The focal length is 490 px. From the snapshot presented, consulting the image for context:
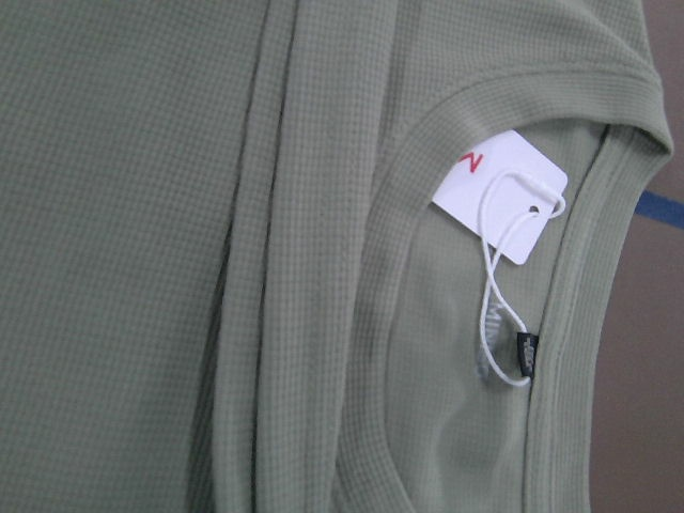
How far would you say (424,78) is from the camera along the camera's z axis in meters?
0.166

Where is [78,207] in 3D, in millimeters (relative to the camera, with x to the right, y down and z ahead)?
(-74, -13, 138)

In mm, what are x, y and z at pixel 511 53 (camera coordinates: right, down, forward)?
(60, -72, 176)

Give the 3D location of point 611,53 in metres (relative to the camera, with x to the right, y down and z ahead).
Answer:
(0.098, -0.074, 0.180)

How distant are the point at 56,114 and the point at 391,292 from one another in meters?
0.111

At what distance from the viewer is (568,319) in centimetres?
17.4

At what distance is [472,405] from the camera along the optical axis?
6.42 inches

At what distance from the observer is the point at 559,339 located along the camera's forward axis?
172 mm

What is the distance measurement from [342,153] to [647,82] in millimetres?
118

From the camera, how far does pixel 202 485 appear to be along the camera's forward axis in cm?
14.1

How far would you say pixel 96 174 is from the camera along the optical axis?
14.0 centimetres

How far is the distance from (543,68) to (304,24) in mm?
87

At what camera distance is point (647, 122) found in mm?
177

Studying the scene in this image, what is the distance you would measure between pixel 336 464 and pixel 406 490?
0.080 ft

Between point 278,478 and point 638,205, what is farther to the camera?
point 638,205

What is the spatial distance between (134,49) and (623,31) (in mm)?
175

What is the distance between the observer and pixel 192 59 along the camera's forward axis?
0.148m

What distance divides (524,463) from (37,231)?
0.546ft

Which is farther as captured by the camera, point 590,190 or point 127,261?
point 590,190

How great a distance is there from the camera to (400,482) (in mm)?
155

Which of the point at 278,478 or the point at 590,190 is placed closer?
the point at 278,478
